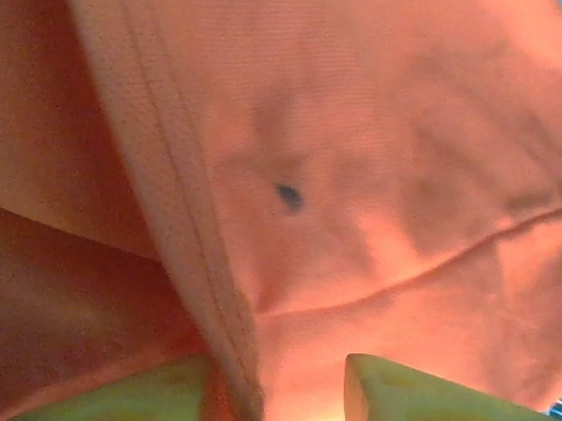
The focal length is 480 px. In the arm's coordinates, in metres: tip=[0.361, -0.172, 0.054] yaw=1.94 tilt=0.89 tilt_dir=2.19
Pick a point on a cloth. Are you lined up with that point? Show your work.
Cloth: at (340, 121)
Spot straight below the gripper: (255, 365)
Error right in the picture: about 0.046 m
Error up in the picture: about 0.044 m
Picture right, in the arm's axes = (cos(yaw), sin(yaw)) = (cos(1.94), sin(1.94)) = (-0.361, 0.933)
Picture up, in the arm's axes = (-sin(yaw), cos(yaw)) = (-0.933, -0.361)
Move = error right * picture right + error up * picture up = 0.046 * (-0.361, 0.933) + 0.044 * (-0.933, -0.361) = (-0.058, 0.027) m
Target = tip + move = (0.361, -0.172) + (-0.058, 0.027) = (0.303, -0.145) m
Distance to move = sqrt((-0.058)^2 + 0.027^2) = 0.064 m
Lined up (within 0.02 m)? 0.064 >= 0.02, so no
